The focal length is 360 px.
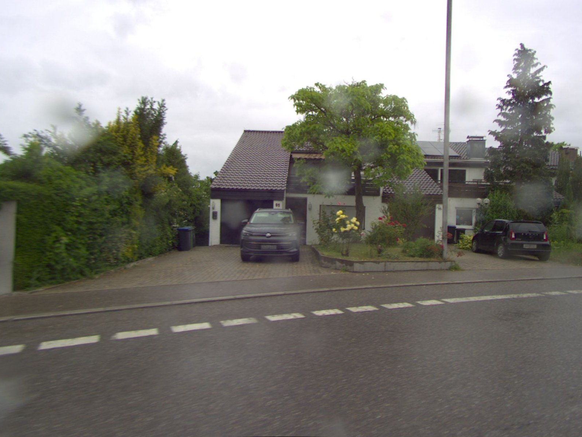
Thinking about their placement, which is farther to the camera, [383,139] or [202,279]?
[383,139]

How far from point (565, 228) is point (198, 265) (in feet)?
51.2

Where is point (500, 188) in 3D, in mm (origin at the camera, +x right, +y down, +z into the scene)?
(11387, -1562, 19675)

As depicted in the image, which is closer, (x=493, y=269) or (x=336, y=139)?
(x=493, y=269)

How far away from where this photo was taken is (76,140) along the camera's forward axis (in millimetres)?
9831

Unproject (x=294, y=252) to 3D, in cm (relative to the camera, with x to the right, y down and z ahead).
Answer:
(10, 100, 1099)

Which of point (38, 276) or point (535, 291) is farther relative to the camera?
point (535, 291)

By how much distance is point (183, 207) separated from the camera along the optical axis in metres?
16.2

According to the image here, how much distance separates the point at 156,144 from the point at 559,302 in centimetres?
1095

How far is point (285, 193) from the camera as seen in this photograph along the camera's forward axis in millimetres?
20306

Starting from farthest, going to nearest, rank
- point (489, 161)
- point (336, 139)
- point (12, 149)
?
point (489, 161) → point (336, 139) → point (12, 149)

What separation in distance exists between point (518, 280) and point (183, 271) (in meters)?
7.89

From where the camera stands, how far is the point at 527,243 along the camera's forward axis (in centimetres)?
1318

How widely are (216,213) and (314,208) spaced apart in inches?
219

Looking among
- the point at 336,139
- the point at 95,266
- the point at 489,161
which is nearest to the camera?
the point at 95,266

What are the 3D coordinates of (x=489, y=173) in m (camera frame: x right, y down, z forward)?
(11.61, -2.56, 21.22)

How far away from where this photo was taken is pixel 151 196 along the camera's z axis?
468 inches

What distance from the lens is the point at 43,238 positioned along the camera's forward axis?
22.5ft

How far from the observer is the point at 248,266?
9.14 metres

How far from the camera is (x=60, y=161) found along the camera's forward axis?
28.8 feet

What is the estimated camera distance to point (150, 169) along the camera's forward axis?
1111 cm

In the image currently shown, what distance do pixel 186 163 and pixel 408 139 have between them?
389 inches

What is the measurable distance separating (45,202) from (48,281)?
1.47 metres
